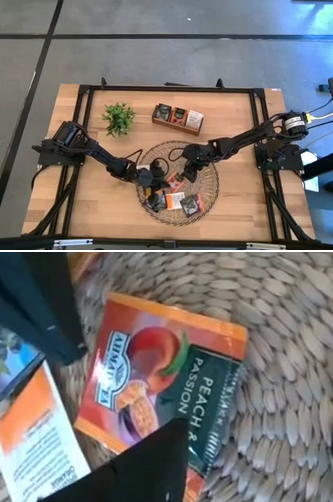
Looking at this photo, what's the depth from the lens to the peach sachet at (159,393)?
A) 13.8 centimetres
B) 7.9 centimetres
A) 13.8 centimetres
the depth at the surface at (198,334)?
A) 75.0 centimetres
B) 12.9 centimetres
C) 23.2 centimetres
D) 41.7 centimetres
B) 12.9 centimetres
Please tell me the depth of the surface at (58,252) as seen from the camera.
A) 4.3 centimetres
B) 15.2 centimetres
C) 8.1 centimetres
B) 15.2 centimetres
